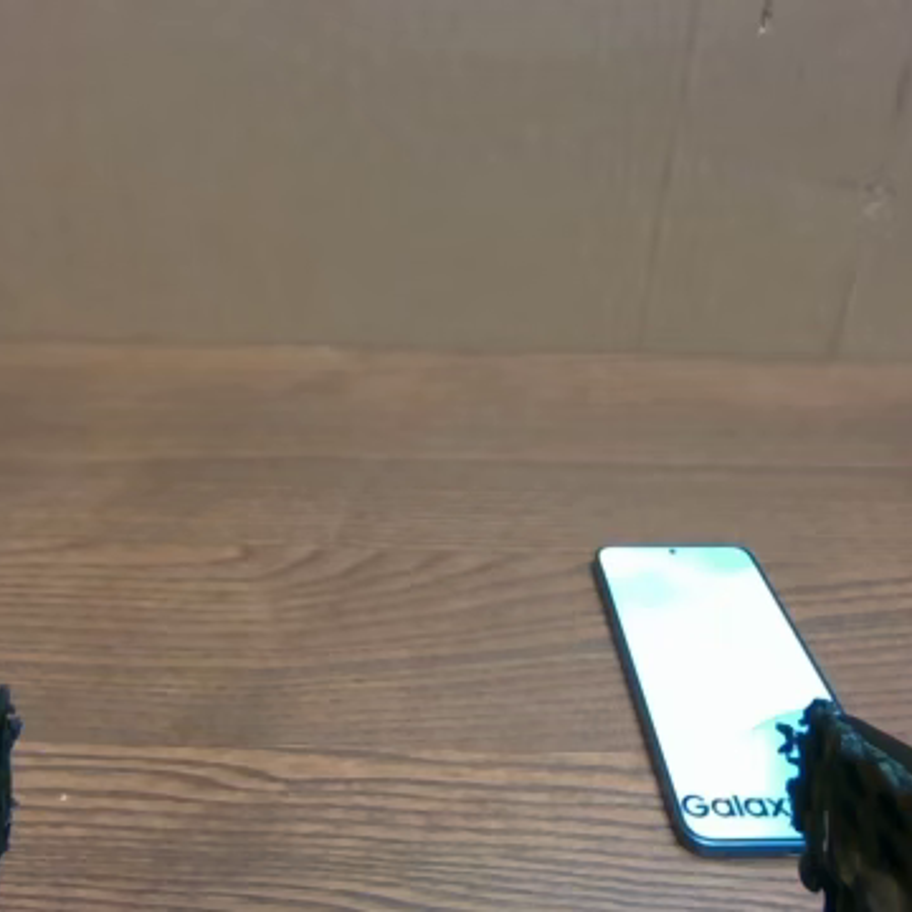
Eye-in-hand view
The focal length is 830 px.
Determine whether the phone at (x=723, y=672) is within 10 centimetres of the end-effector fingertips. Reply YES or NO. NO
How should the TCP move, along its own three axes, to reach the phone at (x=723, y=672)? 12.3 centimetres to the right, 14.8 centimetres down and 18.5 centimetres forward
